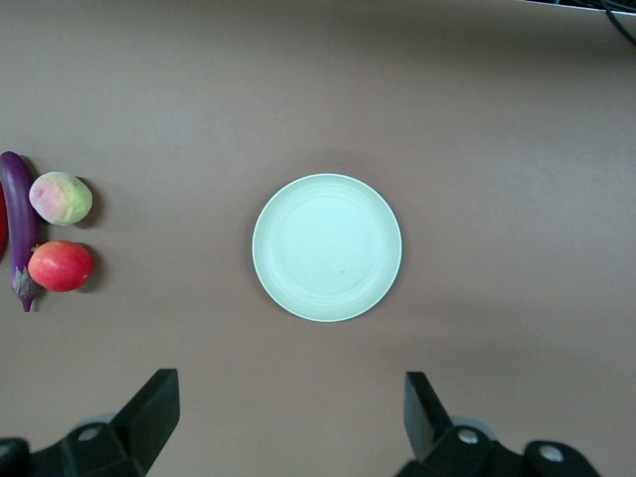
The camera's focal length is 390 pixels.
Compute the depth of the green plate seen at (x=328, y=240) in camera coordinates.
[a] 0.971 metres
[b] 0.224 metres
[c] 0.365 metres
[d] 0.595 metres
[d]
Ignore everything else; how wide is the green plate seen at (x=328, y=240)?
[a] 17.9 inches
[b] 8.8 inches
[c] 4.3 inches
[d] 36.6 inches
[b]
